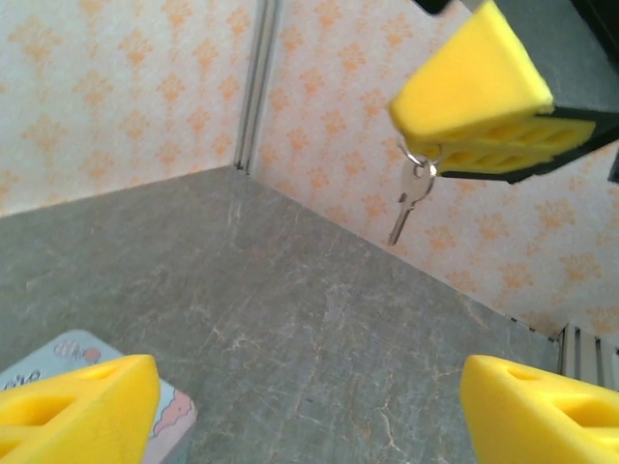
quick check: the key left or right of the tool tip right
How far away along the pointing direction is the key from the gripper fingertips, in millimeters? 41 mm
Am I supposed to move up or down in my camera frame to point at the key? up
